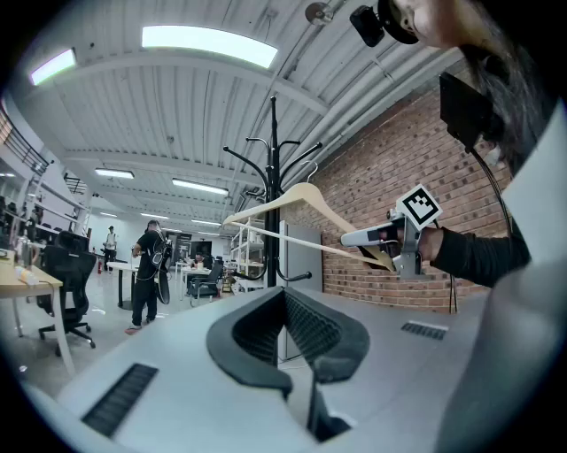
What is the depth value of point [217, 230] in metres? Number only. 4.81
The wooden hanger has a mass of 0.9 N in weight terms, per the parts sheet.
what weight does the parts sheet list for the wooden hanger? 0.9 N
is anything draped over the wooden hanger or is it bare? It's bare.
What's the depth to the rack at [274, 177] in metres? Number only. 0.50
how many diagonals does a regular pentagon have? A regular pentagon has five diagonals.
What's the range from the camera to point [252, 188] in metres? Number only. 3.46
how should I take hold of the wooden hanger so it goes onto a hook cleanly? Grip it firmly by the wooden frame and keep its metal hook free and pointing up so it can drop over the peg.
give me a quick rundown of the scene It's a wide fisheye view of an open workspace with a white ceiling, strip lights and a brick wall on the right. A wooden clothes hanger is by a black coat stand, with a hand-held device carrying a square marker next to it. Desks, office chairs and a few people are further back on the left.
